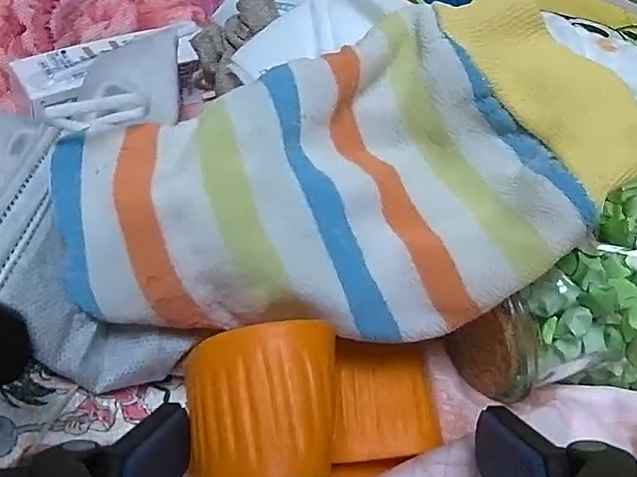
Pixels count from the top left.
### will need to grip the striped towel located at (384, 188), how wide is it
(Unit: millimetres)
approx. 91 mm

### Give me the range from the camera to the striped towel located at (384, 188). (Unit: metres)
approx. 0.184 m

